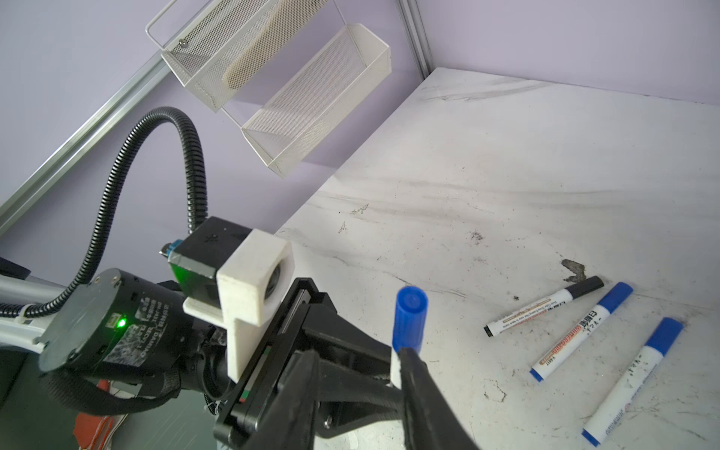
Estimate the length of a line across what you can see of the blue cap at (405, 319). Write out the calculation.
True span ≈ 1.2 cm
Edge pixels: (394, 318), (425, 321)
Span in pixels = √((425 − 394)² + (321 − 318)²) = 31 px
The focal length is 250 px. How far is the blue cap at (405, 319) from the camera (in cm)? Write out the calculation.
Distance from the camera = focal length × true span / span in pixels = 250 × 1.2 / 31 = 9.7 cm
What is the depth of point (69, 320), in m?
0.15
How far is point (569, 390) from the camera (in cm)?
26.4
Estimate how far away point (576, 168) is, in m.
0.37
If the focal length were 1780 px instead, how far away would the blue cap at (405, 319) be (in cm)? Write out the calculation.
Distance from the camera = focal length × true span / span in pixels = 1780 × 1.2 / 31 = 68.9 cm
